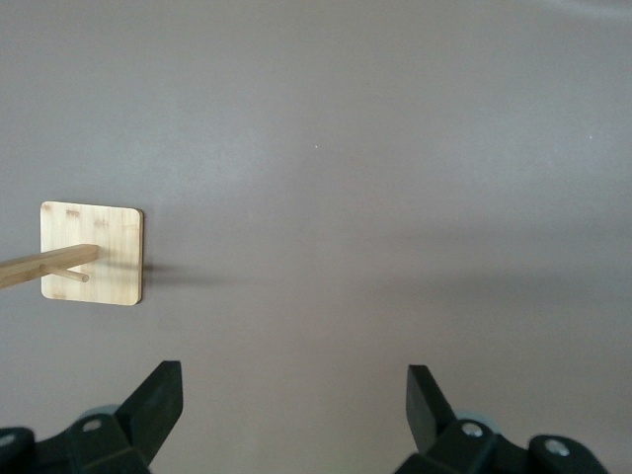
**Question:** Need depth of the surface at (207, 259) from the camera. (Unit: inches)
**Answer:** I'd say 24.4 in.

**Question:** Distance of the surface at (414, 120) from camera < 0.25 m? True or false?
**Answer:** False

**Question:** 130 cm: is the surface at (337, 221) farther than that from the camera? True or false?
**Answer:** False

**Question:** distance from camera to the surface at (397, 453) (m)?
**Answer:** That's 0.654 m.

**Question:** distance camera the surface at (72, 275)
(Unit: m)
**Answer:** It's roughly 0.526 m from the lens.

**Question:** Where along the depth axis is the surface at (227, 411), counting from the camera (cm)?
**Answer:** About 64.9 cm from the camera.

